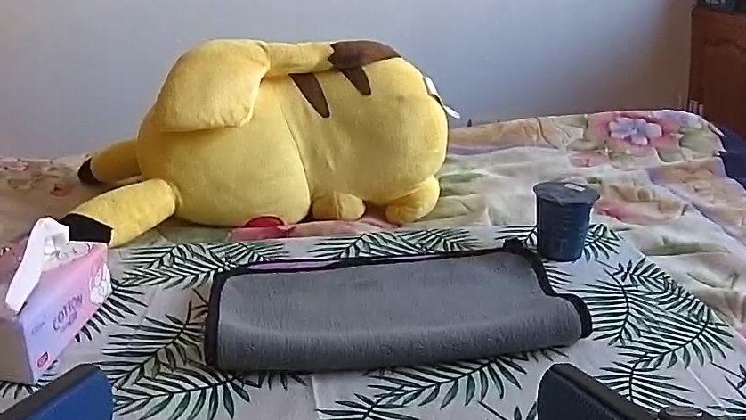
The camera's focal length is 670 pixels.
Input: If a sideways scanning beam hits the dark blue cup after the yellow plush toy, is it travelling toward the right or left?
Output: right
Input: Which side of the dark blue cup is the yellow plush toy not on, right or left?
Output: right
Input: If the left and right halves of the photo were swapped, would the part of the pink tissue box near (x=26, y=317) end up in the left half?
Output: no
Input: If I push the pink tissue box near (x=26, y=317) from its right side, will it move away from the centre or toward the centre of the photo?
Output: away from the centre
